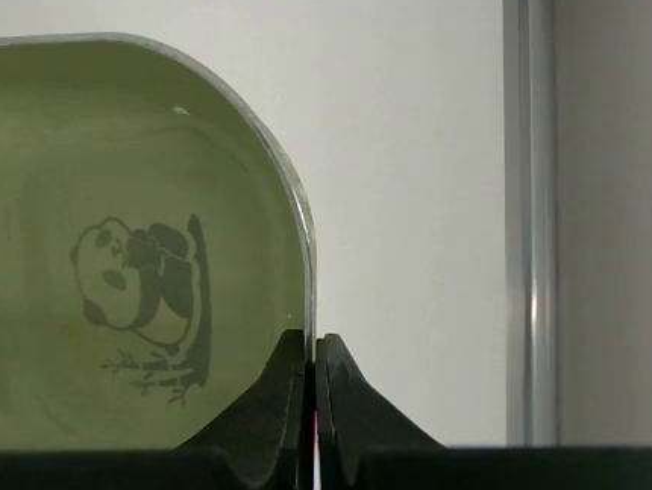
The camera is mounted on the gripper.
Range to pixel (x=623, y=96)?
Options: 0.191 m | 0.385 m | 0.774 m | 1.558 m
0.385 m
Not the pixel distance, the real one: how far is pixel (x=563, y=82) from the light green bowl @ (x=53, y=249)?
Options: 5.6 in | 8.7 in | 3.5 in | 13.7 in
13.7 in
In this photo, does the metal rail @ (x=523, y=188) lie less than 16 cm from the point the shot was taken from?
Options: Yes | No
No
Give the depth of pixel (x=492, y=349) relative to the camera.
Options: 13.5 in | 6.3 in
13.5 in
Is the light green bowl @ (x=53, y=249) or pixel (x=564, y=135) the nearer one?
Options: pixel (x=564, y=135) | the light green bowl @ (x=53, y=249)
the light green bowl @ (x=53, y=249)
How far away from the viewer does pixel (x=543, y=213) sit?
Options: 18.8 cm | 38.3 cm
38.3 cm
